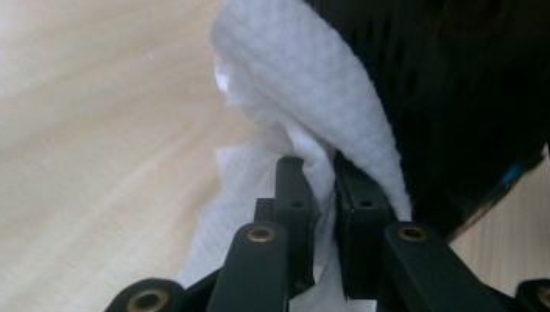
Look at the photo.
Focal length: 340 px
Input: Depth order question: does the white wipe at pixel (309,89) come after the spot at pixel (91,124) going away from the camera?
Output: no
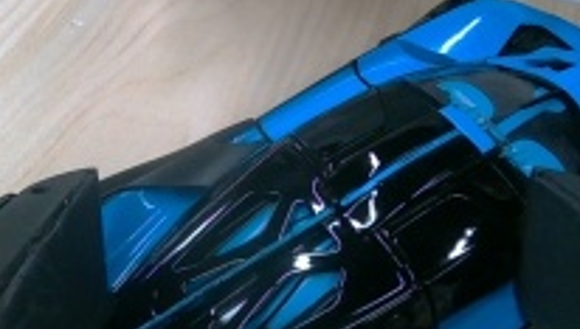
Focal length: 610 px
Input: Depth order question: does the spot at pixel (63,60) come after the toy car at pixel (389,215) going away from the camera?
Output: yes
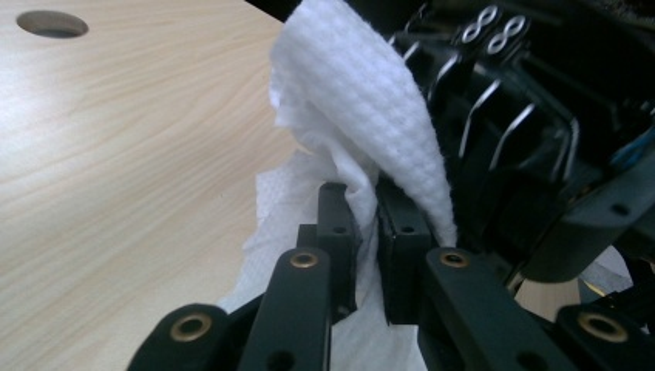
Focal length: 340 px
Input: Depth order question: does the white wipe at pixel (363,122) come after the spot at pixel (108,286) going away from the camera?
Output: no
